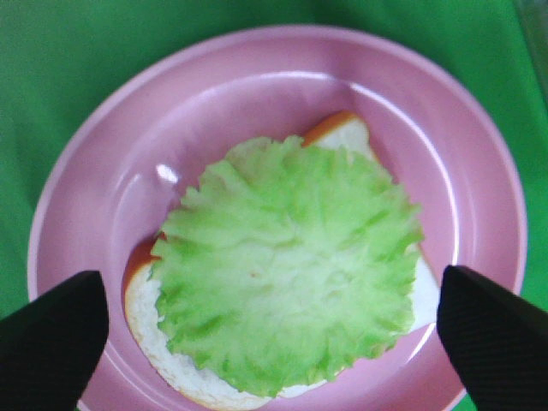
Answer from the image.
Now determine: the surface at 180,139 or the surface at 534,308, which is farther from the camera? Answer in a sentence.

The surface at 180,139 lies farther out.

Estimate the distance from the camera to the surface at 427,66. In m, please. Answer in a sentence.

I'd estimate 0.16 m.

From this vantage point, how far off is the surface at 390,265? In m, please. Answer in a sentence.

Its depth is about 0.19 m.

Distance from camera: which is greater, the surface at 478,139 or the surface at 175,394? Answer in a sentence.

The surface at 175,394 is more distant.

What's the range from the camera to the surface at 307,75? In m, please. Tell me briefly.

Roughly 0.17 m.

